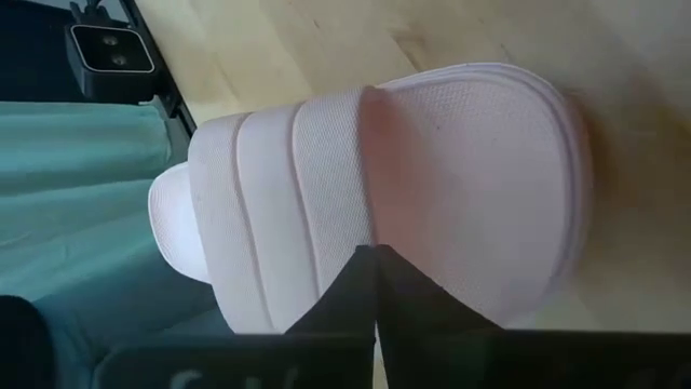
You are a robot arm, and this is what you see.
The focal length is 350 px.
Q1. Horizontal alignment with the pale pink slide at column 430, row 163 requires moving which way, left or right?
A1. Right

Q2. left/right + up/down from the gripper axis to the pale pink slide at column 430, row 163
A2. 1.9 centimetres right, 2.5 centimetres up

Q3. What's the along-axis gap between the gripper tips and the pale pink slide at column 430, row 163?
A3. Roughly 1.8 centimetres

